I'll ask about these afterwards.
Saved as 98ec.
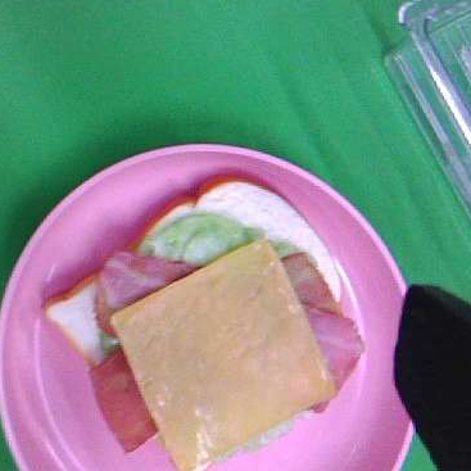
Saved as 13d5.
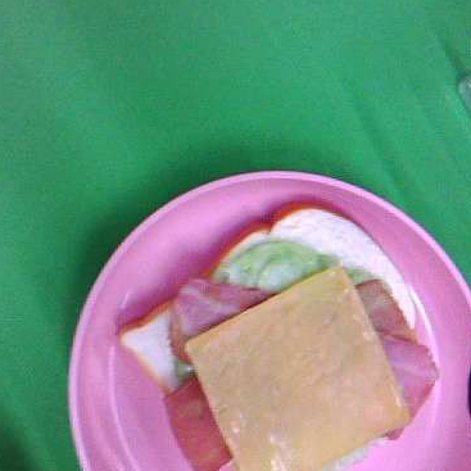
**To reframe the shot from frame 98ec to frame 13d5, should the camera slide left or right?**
left

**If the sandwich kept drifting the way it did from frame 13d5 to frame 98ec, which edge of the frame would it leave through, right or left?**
left

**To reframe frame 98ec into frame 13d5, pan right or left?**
left

